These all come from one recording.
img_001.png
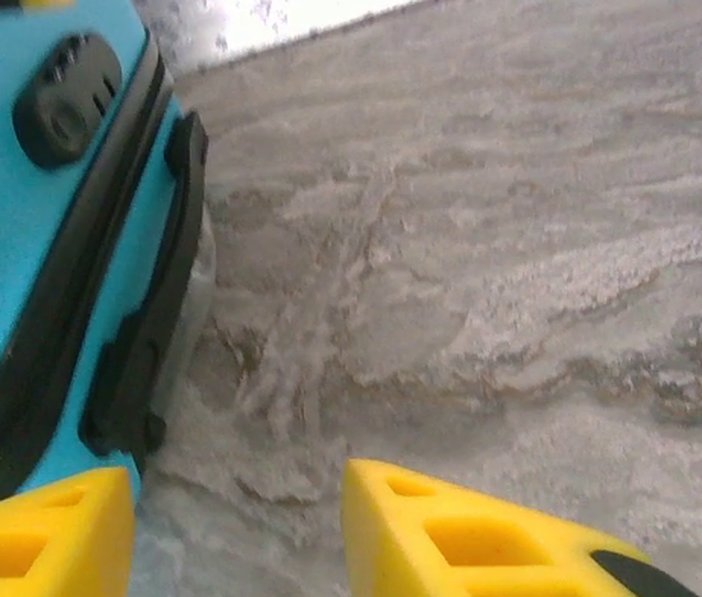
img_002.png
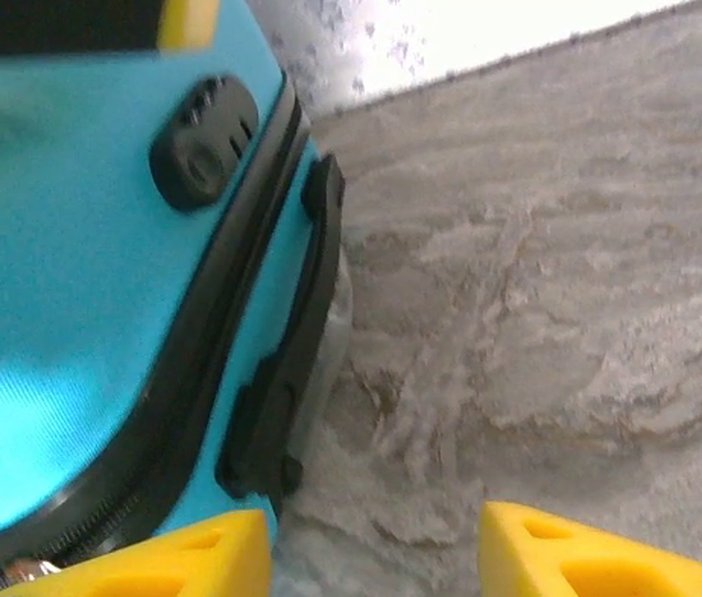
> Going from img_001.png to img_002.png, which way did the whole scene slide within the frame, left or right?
right
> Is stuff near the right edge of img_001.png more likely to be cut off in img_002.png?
yes
